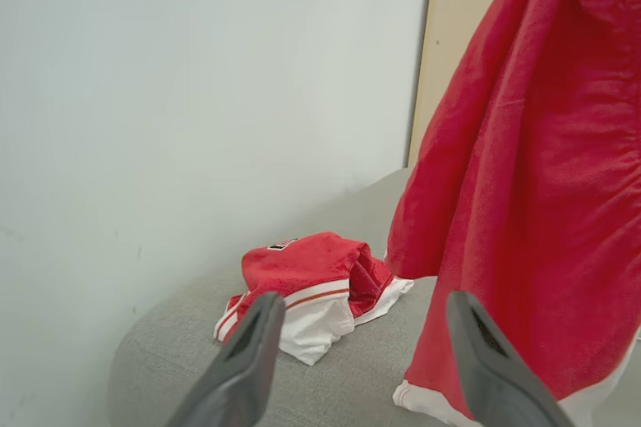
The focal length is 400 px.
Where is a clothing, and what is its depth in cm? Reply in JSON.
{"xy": [338, 286], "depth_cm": 41.4}
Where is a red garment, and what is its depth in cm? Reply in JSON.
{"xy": [546, 217], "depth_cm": 20.3}
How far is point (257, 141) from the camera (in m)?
0.811
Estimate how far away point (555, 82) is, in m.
0.194
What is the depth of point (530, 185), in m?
0.205
